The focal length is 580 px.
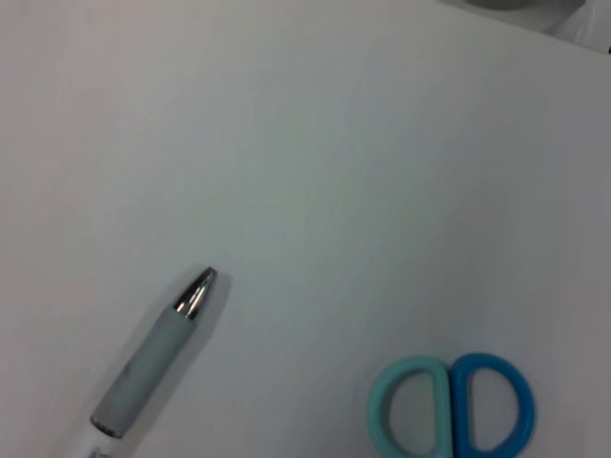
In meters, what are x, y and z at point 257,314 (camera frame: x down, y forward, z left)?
(0.027, 0.186, 0.018)

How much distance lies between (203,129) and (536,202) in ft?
0.372

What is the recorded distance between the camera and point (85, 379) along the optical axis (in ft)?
0.596

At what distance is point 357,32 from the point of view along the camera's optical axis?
197 millimetres

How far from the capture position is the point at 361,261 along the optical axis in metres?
0.190

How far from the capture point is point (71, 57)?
19.1 centimetres

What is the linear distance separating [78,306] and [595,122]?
181 mm

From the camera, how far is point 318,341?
18.7 centimetres

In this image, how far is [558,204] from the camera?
19.6 cm

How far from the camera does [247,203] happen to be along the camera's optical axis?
0.190 metres

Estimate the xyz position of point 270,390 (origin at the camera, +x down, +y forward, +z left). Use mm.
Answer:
(51, 184, 13)

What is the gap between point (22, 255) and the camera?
7.24 inches

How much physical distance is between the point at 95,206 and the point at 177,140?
33 mm

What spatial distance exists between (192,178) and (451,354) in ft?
0.334

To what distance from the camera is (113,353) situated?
0.599 feet

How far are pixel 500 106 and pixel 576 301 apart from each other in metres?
0.070

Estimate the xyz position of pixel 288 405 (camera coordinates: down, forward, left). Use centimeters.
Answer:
(5.6, 18.4, 0.7)

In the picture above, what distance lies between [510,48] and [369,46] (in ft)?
0.159
